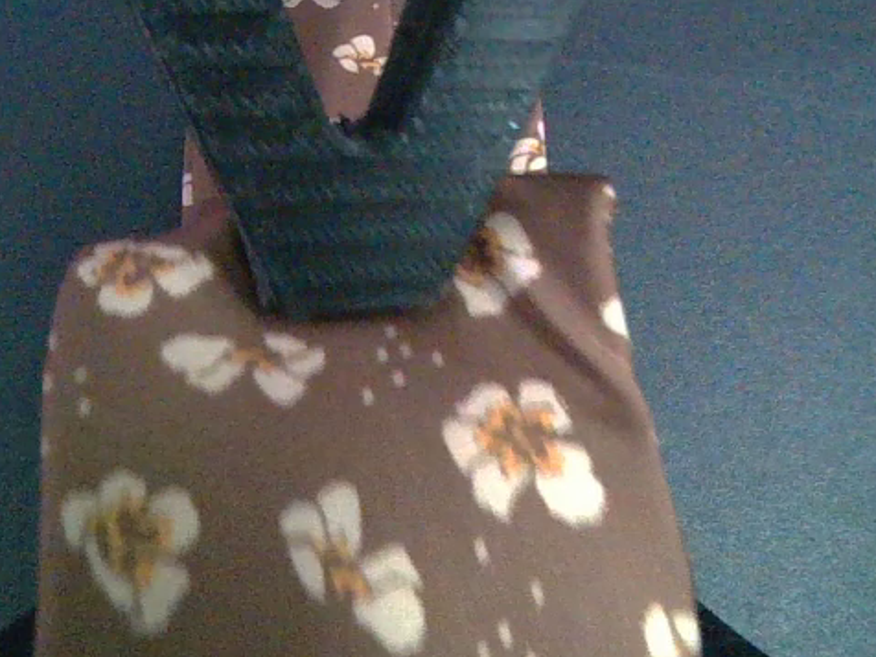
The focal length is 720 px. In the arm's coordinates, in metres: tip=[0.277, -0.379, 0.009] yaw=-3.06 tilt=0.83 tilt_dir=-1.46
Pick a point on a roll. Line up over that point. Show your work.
Roll: pixel (348, 490)
Spot straight below the gripper: (375, 542)
Offset right in the picture: about -0.001 m
Offset up in the picture: about 0.002 m
Picture right, in the arm's axes = (cos(yaw), sin(yaw)) = (cos(-3.06), sin(-3.06)) = (-0.997, -0.082)
Picture up, in the arm's axes = (-sin(yaw), cos(yaw)) = (0.082, -0.997)
Move = offset right * picture right + offset up * picture up = -0.001 * (-0.997, -0.082) + 0.002 * (0.082, -0.997) = (0.001, -0.002) m
New position = tip + move = (0.277, -0.379) + (0.001, -0.002) = (0.278, -0.381) m
Length of the move = sqrt(0.001^2 + (-0.002)^2) = 0.002 m
Already lined up (within 0.02 m)? 0.002 < 0.02, so yes
